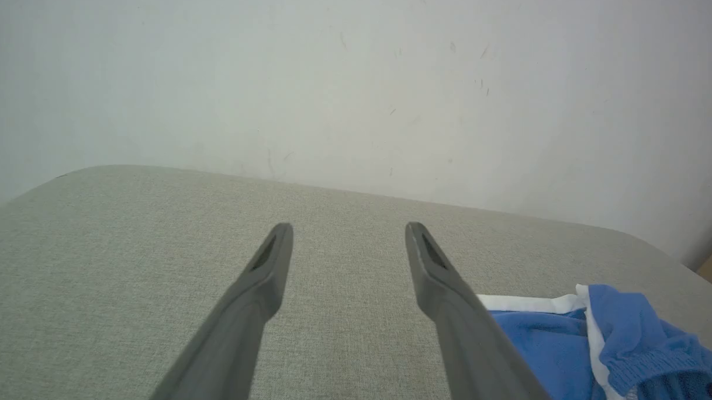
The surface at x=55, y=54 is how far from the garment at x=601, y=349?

I'd say 870 millimeters.

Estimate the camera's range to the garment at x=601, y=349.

223 millimeters, roughly.

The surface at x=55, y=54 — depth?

Roughly 485 millimeters from the viewpoint.

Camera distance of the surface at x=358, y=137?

Roughly 601 millimeters.

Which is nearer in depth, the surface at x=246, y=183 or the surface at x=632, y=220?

It looks like the surface at x=246, y=183 is nearer.

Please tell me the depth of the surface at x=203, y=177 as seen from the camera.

The depth is 436 millimeters.

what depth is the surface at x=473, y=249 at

That's 367 millimeters.

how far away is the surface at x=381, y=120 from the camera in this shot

The camera is 587 millimeters from the surface at x=381, y=120.

